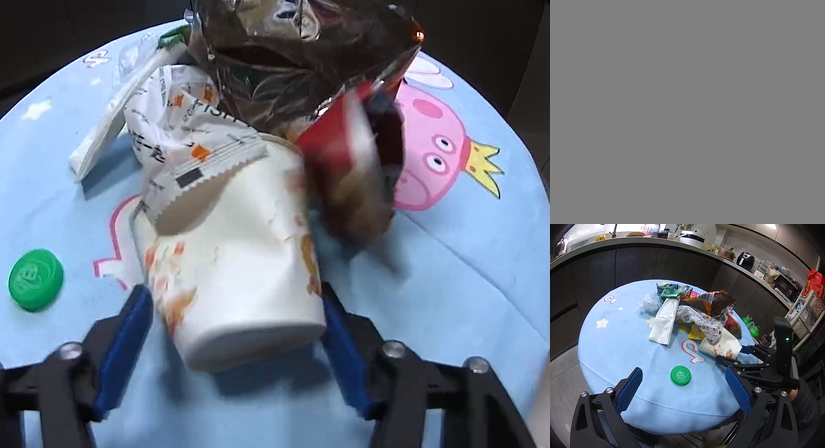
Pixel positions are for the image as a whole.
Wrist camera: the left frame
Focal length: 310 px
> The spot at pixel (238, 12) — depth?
10.2cm
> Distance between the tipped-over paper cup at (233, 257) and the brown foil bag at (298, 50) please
8.1cm
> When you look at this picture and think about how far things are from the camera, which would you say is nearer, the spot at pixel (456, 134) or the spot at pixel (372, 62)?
The spot at pixel (372, 62)
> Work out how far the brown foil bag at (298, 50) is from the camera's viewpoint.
10.5cm
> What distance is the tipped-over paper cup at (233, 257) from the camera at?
10.0cm
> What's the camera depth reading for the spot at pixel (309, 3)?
10.0cm
